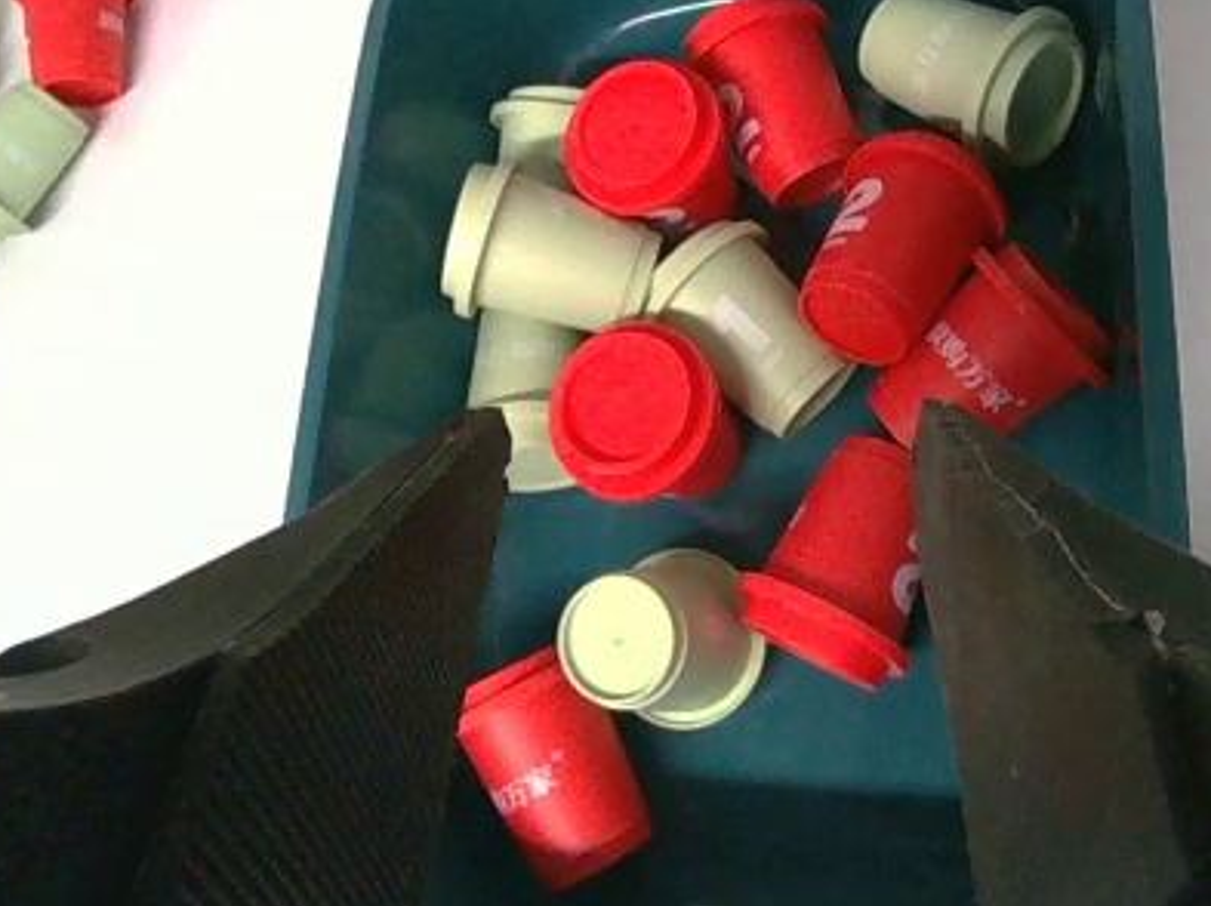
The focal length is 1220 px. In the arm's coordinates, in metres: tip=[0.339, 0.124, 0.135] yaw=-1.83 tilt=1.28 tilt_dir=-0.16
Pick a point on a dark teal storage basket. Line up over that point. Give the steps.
Dark teal storage basket: pixel (799, 892)
Where the gripper would land: (850, 566)
Offset right in the image ≈ -0.022 m
Offset up in the image ≈ -0.059 m
Image right, in the arm's axes = (cos(yaw), sin(yaw)) = (cos(-1.83), sin(-1.83)) = (-0.256, -0.967)
Image up, in the arm's axes = (-sin(yaw), cos(yaw)) = (0.967, -0.256)
Move = offset right × image right + offset up × image up = -0.022 × (-0.256, -0.967) + (-0.059) × (0.967, -0.256) = (-0.051, 0.036) m
New position = tip + move = (0.339, 0.124) + (-0.051, 0.036) = (0.288, 0.160) m
Distance to move = √((-0.051)² + 0.036²) = 0.062 m
Lined up already (within 0.02 m)? 0.062 ≥ 0.02, so no
